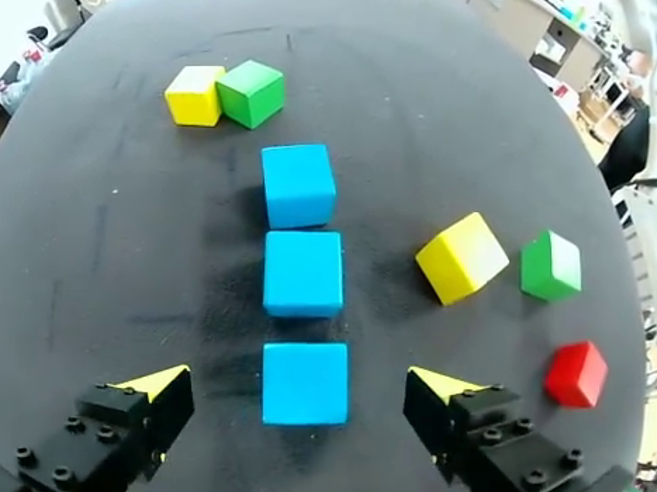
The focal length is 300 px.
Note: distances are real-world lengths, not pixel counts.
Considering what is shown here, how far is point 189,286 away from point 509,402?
0.463 feet

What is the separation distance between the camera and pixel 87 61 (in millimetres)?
208

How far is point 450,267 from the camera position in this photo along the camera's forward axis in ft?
0.42

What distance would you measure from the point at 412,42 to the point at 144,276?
0.32 meters

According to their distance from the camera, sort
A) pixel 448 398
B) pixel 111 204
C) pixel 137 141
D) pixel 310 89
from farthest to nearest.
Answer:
pixel 310 89
pixel 137 141
pixel 111 204
pixel 448 398

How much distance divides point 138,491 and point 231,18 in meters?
0.41

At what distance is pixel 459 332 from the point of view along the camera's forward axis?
0.460ft

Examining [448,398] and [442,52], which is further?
[442,52]

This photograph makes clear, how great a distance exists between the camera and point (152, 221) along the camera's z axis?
0.469 feet

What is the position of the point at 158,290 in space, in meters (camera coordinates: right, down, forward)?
(-0.085, 0.021, 0.129)

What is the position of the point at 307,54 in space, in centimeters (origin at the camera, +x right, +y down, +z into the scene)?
(-1.4, -16.5, 21.5)

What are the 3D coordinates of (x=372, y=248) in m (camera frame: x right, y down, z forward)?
(0.022, 0.001, 0.152)

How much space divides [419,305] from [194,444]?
12.9cm

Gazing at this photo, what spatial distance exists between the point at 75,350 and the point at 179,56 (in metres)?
0.25

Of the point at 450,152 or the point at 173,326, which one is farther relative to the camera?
the point at 450,152

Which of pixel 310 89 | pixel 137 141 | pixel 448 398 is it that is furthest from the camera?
pixel 310 89

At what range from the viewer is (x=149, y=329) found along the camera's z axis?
12.1 cm

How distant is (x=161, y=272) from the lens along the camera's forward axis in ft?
0.44

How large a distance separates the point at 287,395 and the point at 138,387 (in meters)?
0.05

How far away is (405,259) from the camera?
5.97 inches

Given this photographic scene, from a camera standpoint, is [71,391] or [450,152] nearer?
[71,391]

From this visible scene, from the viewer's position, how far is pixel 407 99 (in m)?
0.20

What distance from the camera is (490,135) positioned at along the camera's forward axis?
0.669 ft
